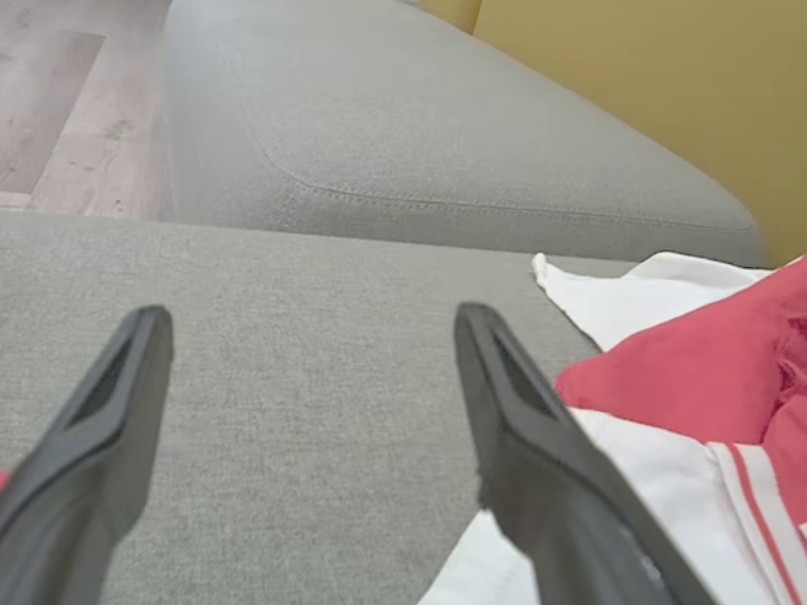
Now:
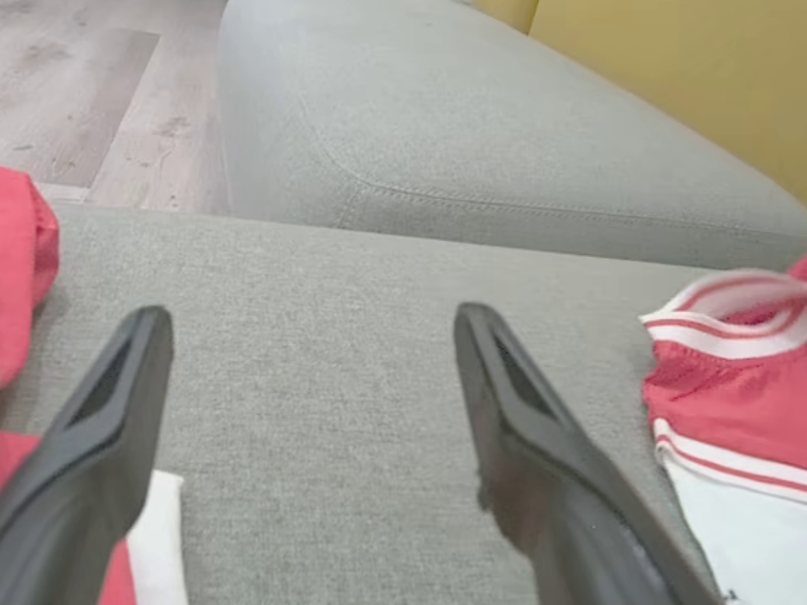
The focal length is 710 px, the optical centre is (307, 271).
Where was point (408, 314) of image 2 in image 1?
[334, 317]
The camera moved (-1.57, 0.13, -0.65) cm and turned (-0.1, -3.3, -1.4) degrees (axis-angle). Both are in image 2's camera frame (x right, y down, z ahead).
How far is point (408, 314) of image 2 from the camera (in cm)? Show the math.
Same point in image 1: (334, 317)
Lens distortion: small
Corrected for the turn = (334, 317) rotated by (0.1, 3.3, 1.4) degrees = (374, 317)
Shift in x = 374 - 408 = -34 px
Pixels from centre = 374 - 307 = 67 px
Depth = (focal length * move right - pixels from centre * move ahead) / shift = (710 * (-1.57) - 67 * (-0.65)) / (-34) = (-1114.7 - (-43.55)) / (-34) = -1071.15 / (-34) = 31.5 cm
